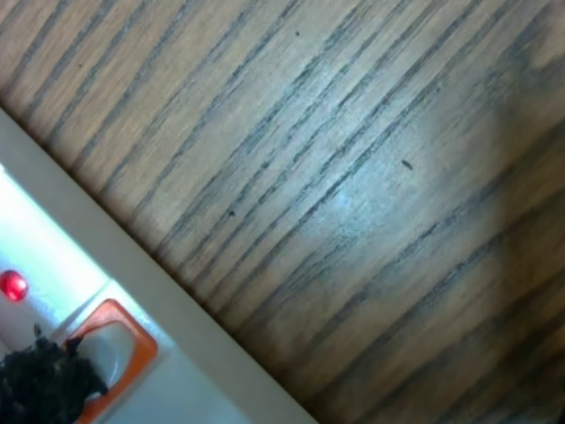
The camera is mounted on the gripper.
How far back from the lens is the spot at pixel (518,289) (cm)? 10.1
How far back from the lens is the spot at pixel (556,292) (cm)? 9.8
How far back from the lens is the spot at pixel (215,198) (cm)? 12.0
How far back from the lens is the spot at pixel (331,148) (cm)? 11.0
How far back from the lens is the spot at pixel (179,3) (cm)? 11.7
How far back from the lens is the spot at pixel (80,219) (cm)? 11.8
